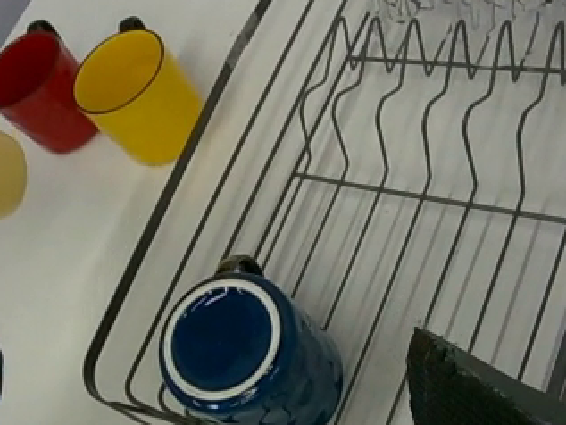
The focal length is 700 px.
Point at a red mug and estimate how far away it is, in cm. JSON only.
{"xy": [24, 74], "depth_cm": 67.6}
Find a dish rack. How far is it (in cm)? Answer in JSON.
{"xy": [413, 175], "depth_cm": 49.1}
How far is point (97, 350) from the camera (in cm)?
41.8
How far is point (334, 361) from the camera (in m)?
0.424
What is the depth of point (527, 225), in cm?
43.7
